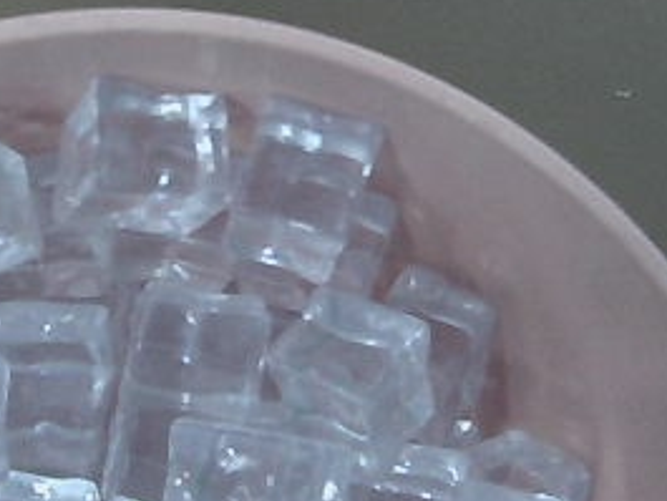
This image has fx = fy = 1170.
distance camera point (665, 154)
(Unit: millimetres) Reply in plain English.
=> The distance from the camera to point (665, 154) is 288 millimetres.
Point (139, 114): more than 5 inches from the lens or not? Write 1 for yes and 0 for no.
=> 1
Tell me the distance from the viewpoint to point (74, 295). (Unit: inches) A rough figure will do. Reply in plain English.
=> The distance from the camera to point (74, 295) is 8 inches.
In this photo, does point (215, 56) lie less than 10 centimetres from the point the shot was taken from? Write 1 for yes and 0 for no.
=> 0
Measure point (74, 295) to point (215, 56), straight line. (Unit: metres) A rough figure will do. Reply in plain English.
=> Point (215, 56) lies at a distance from point (74, 295) of about 0.05 metres.
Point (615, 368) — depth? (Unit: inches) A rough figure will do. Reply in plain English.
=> In this image, the depth of point (615, 368) is roughly 8 inches.
